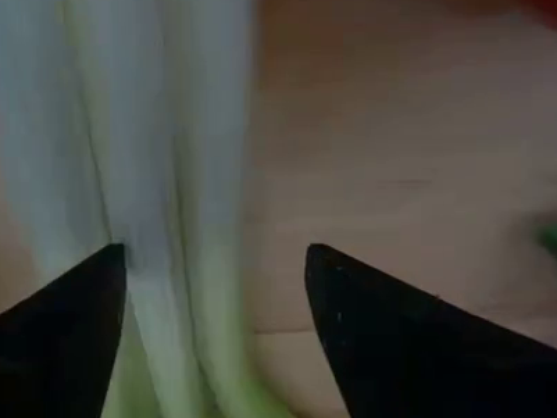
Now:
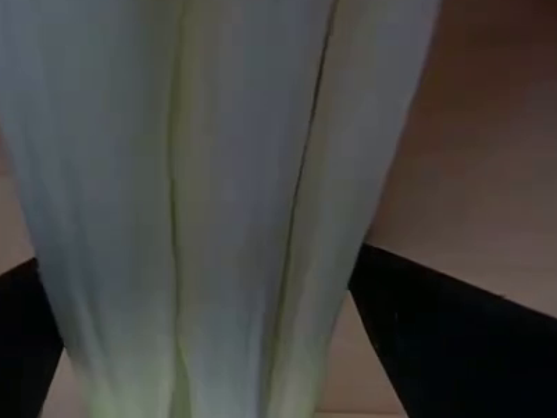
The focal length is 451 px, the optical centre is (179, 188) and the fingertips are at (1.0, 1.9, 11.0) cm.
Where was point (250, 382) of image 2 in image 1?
[166, 277]
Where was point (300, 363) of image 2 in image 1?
[211, 258]
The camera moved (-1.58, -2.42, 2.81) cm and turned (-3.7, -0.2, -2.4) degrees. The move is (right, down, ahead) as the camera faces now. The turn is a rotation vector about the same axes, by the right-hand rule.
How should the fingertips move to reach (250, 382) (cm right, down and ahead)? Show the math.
In image 1: (166, 277)
Lens distortion: small
Without the rotation = (166, 277) rotated by (3.7, 0.2, 2.4) degrees = (165, 247)
Disparity in y = 247 - 382 = -135 px
Pixels from centre = 247 - 188 = 59 px
Depth = (focal length * move down - pixels from centre * move ahead) / disparity = (451 * (-2.42) - 59 * 2.81) / (-135) = (-1091.42 - 165.79) / (-135) = -1257.21 / (-135) = 9.3 cm
Right of the camera = (x - centre x) * depth / focal length = (250 - 179) * 9.3 / 451 = 1.5 cm
Down from the camera = (y - centre y) * depth / focal length = (382 - 188) * 9.3 / 451 = 4.0 cm
From the fingertips = (right, down, depth) - fingertips = (1.5, 4.0, 9.3) - (1.0, 1.9, 11.0) = (0.5, 2.1, -1.7) cm
Between the fingers? maybe
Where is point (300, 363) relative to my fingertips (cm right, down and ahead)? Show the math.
In image 1: (211, 258)
Lens distortion: small
Without the rotation = (211, 258) rotated by (3.7, 0.2, 2.4) degrees = (210, 230)
Disparity in y = 230 - 363 = -133 px
Pixels from centre = 230 - 188 = 42 px
Depth = (focal length * move down - pixels from centre * move ahead) / disparity = (451 * (-2.42) - 42 * 2.81) / (-133) = (-1091.42 - 118.02) / (-133) = -1209.44 / (-133) = 9.1 cm
Right of the camera = (x - centre x) * depth / focal length = (300 - 179) * 9.1 / 451 = 2.4 cm
Down from the camera = (y - centre y) * depth / focal length = (363 - 188) * 9.1 / 451 = 3.5 cm
From the fingertips = (right, down, depth) - fingertips = (2.4, 3.5, 9.1) - (1.0, 1.9, 11.0) = (1.4, 1.6, -1.9) cm
Between the fingers? yes
